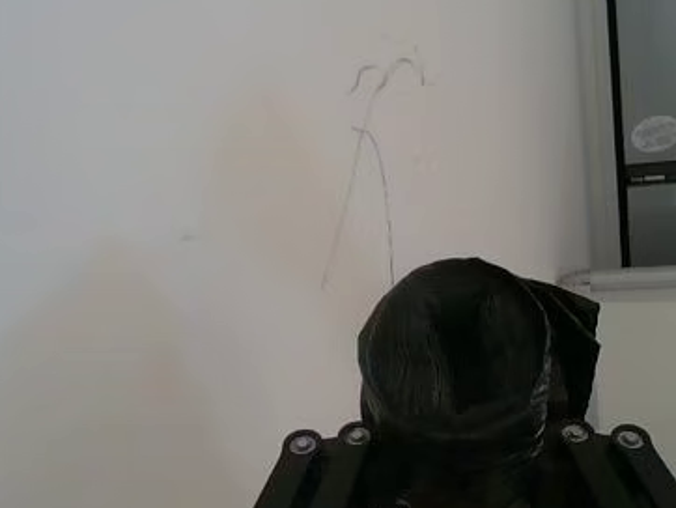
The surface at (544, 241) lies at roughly 85 centimetres from the camera.
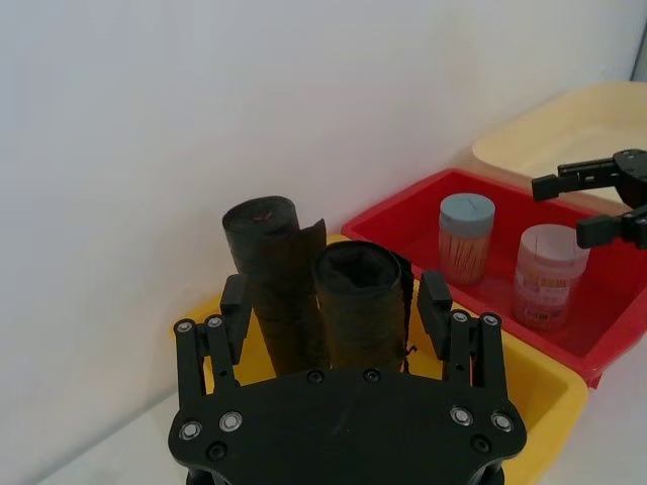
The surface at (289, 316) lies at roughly 26 centimetres from the camera.
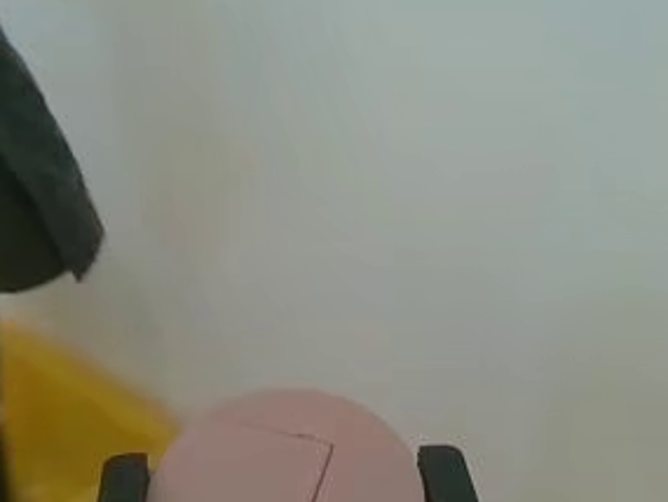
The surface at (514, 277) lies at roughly 31 centimetres from the camera.
